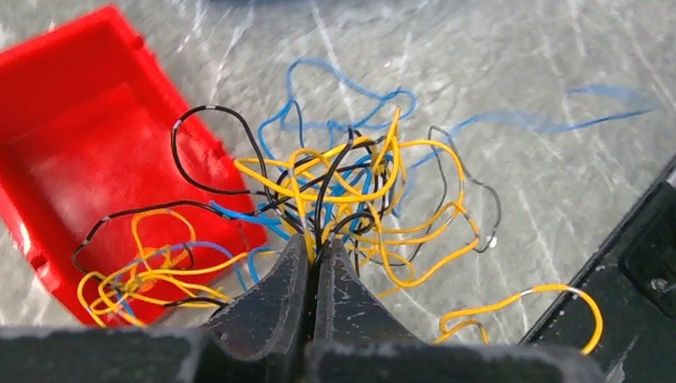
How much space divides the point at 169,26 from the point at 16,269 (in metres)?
0.218

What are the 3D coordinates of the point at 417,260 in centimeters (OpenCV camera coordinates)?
(6.4, 5.5, 39.4)

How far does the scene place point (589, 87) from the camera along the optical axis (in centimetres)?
49.9

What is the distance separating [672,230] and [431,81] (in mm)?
265

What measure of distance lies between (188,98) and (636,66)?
18.49 inches

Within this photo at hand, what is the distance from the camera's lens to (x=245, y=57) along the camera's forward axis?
413 millimetres

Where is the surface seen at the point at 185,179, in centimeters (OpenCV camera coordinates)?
(-11.4, -0.9, 36.6)

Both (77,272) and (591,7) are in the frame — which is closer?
(77,272)

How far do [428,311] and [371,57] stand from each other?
0.747ft

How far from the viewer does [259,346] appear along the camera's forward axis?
0.071m

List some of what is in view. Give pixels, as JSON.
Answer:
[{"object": "cables", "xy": [339, 187]}]

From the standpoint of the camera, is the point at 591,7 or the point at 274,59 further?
the point at 591,7

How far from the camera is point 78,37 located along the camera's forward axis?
12.01 inches

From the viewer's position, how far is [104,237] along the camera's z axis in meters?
0.341

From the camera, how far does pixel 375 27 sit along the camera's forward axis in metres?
0.456

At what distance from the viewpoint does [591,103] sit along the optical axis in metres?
0.492

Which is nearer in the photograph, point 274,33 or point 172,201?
point 172,201

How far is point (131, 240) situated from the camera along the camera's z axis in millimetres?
344
